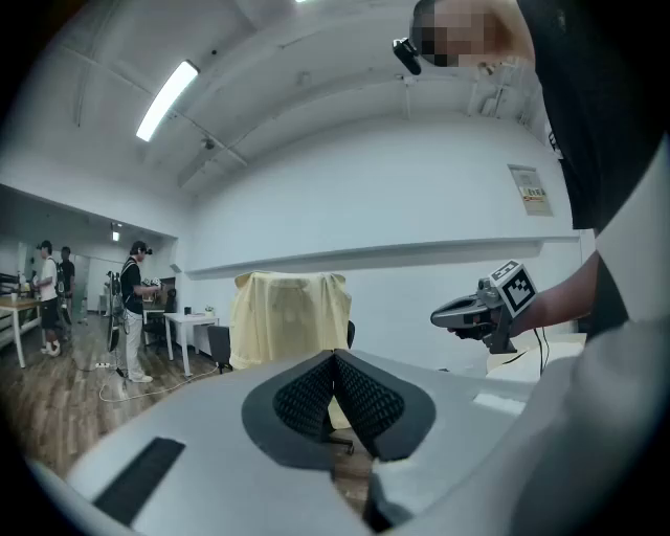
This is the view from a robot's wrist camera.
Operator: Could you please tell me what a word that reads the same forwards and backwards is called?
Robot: A palindrome
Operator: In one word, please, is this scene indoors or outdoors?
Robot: Indoors
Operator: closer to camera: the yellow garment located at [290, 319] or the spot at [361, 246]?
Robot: The yellow garment located at [290, 319].
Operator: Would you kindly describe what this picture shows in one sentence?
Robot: A wide fisheye view from a gripper shows a white-walled room with a yellow cloth draped over a chair, a person holding another gripper-like device with a black-and-white marker on the right, and several people standing near tables on the left.
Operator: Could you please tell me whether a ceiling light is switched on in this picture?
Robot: Yes, one is lit.
